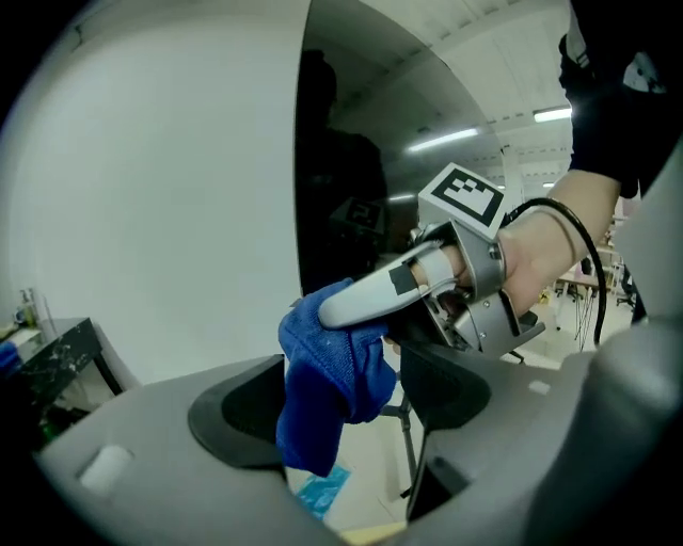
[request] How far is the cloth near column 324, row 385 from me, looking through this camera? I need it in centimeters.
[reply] 10.5
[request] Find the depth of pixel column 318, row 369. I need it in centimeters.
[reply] 10.8
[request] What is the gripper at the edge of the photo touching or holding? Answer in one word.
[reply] Cloth
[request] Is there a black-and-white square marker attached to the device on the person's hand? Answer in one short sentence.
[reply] Yes, a black-and-white marker is attached to it.
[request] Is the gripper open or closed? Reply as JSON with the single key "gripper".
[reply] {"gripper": "open"}
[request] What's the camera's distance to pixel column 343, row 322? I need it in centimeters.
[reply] 12.0
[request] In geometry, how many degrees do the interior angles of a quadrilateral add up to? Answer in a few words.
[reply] 360 degrees
